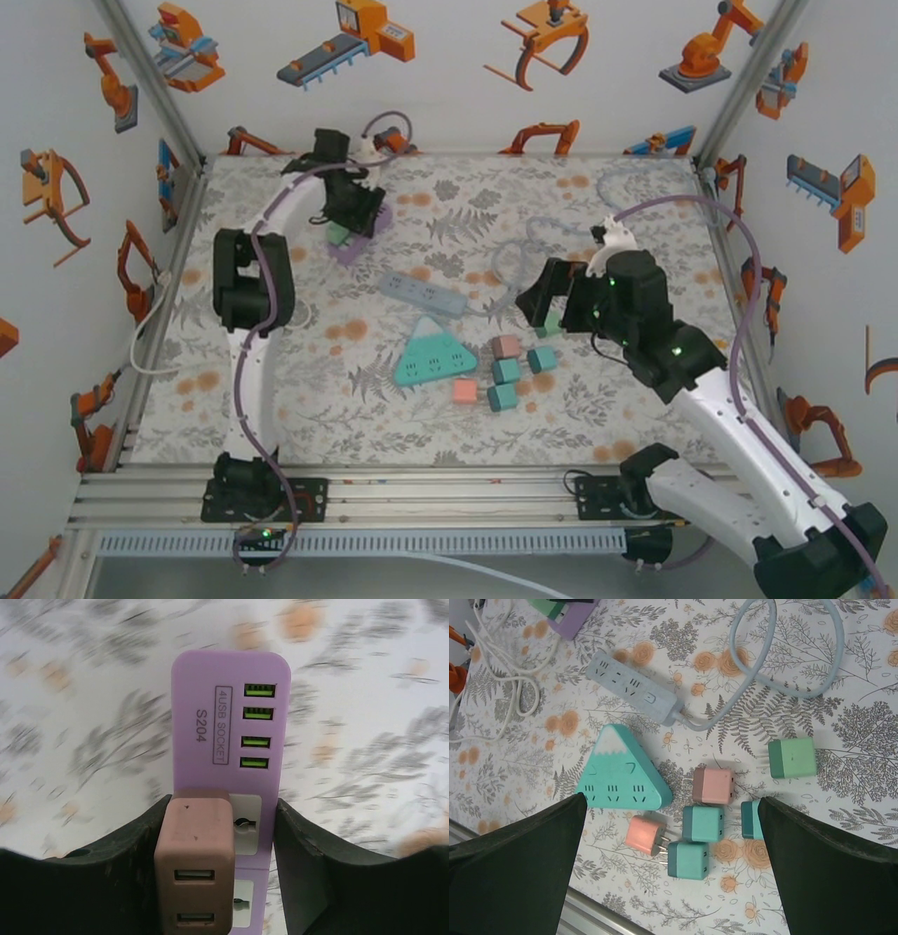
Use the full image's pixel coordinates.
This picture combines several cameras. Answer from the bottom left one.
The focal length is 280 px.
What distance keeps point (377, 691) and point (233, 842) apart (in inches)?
4.62

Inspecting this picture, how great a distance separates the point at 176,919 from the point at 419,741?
0.16m

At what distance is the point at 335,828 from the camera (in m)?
0.17

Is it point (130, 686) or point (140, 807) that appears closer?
point (130, 686)

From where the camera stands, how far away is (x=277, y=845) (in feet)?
0.42

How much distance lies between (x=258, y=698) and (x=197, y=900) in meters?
0.08

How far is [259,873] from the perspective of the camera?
0.468 feet

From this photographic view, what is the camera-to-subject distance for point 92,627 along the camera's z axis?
13.3 cm

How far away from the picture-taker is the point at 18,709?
0.476ft

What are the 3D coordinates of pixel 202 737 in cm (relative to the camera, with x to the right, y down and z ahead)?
(-0.8, -1.3, 11.7)

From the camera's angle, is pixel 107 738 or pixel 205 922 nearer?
pixel 205 922

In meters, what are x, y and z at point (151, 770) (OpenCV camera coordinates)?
(-0.041, 0.002, 0.158)

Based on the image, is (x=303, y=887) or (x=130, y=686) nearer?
(x=303, y=887)

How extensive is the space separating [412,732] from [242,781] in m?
0.11

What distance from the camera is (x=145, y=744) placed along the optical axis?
153mm

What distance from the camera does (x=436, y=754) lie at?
15.8cm

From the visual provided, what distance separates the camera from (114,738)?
0.496 feet
